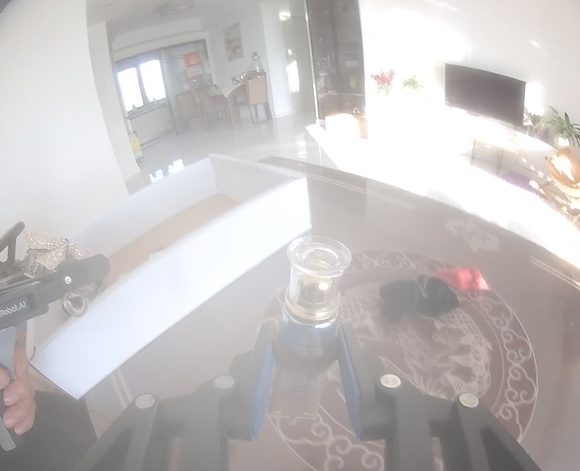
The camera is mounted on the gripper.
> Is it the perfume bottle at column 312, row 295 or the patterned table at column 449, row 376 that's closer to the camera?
the perfume bottle
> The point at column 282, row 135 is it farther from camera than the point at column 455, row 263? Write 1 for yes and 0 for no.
1
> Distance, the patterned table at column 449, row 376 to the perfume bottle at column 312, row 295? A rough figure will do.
22 centimetres
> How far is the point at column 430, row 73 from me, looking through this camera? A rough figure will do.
222 centimetres
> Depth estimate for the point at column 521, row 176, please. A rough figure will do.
173 centimetres
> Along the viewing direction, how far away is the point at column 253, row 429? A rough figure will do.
6 centimetres
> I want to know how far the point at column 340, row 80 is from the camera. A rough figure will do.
301 centimetres
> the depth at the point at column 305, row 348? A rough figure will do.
10 centimetres
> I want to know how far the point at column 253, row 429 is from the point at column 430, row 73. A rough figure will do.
325 centimetres
